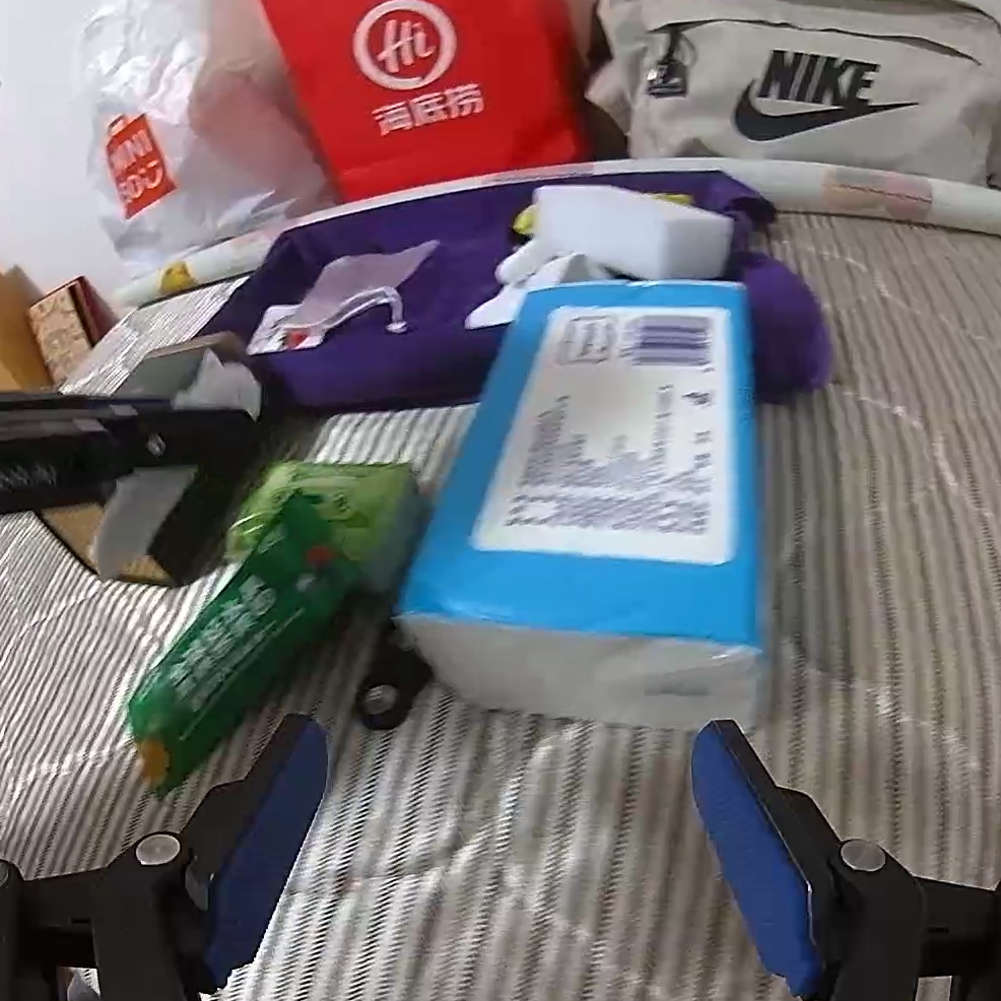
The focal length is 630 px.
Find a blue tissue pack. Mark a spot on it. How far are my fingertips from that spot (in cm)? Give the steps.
Where the fingertips would meet: at (513, 736), depth ≈ 12.9 cm
Blue tissue pack: at (588, 562), depth ≈ 14.8 cm
Forward = object depth - fingertip depth = 14.8 - 12.9 = 1.9 cm
Right of the fingertips ≈ 1.8 cm
Down from the fingertips ≈ -3.7 cm
Distance = √(forward² + right² + down²) = √(1.9² + 1.8² + (-3.7)²) = 4.5 cm
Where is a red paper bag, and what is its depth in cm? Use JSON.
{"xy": [424, 36], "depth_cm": 36.2}
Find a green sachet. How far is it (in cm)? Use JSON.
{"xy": [294, 581], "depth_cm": 21.8}
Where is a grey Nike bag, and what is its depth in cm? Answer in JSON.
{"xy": [718, 63], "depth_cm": 32.4}
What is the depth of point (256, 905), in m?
0.074
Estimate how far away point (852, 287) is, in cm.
29.9
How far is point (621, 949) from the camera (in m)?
0.145
